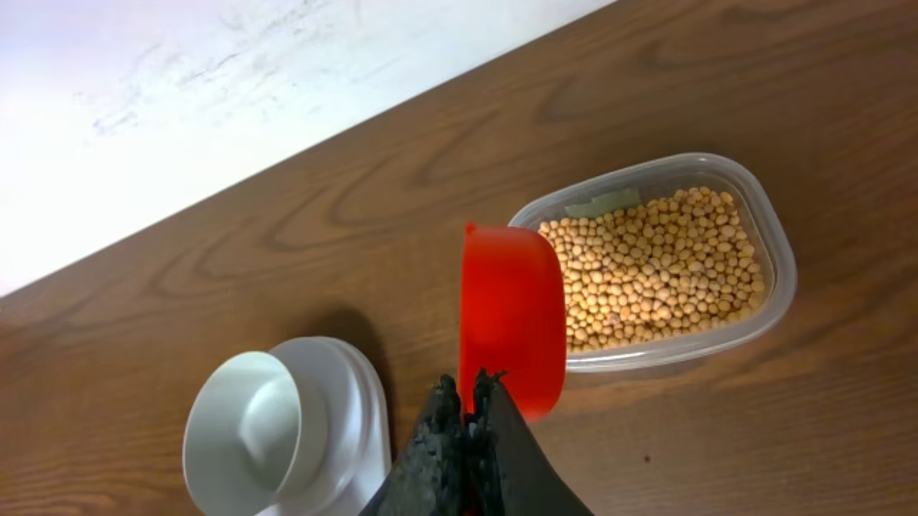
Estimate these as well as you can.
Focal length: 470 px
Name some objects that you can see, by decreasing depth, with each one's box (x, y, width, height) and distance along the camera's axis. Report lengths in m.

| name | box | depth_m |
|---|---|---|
| white cup | [182, 351, 146, 165] | 0.393 |
| white plastic stand | [258, 337, 134, 179] | 0.351 |
| clear plastic container | [509, 153, 287, 220] | 0.298 |

